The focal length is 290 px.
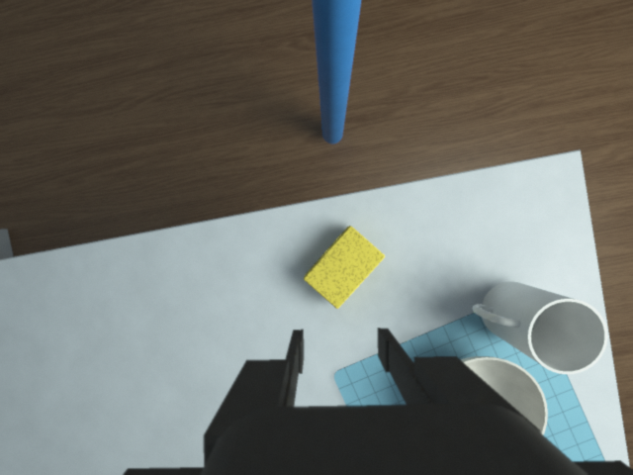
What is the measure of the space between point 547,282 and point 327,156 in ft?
3.297

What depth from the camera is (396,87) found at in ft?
4.192

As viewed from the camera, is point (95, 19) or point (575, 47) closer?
point (575, 47)

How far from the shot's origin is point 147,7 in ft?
4.314

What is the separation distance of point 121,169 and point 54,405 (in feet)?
3.750

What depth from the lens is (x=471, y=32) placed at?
1.255 m

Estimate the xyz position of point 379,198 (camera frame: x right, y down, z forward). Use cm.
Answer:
(9.8, -6.1, 45.4)

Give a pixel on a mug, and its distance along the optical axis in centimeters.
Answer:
(553,332), 41.1 centimeters

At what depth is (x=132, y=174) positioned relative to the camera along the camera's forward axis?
134.7cm

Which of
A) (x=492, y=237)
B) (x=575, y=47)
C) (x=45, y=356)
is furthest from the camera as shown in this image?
(x=575, y=47)

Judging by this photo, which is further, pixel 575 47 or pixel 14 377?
pixel 575 47

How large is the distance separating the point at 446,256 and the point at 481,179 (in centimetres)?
12.9

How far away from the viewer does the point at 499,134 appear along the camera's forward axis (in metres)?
1.265

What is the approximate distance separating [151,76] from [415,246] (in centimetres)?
146.2

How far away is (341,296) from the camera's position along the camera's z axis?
1.399ft

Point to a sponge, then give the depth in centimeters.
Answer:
[343,266], 42.5 centimeters

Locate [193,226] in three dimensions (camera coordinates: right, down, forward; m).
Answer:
(-0.199, -0.018, 0.469)

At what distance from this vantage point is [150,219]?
1351mm

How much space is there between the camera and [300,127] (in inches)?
51.32
